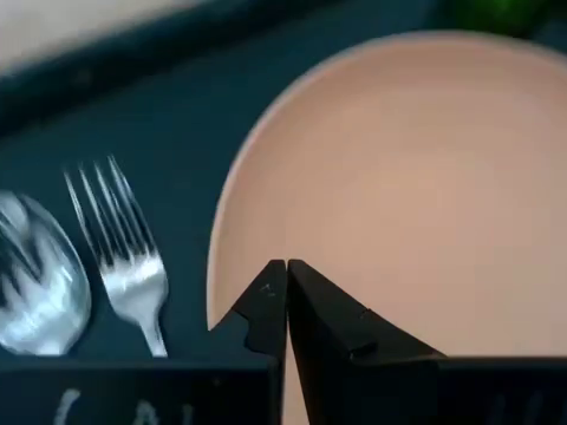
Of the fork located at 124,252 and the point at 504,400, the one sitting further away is the fork located at 124,252.
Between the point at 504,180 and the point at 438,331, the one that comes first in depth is the point at 438,331.
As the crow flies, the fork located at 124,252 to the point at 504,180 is 187 millimeters.
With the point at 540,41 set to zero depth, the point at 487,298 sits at -75 millimeters.
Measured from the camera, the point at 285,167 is 164 millimeters away.
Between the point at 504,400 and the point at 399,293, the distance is 131 millimeters.
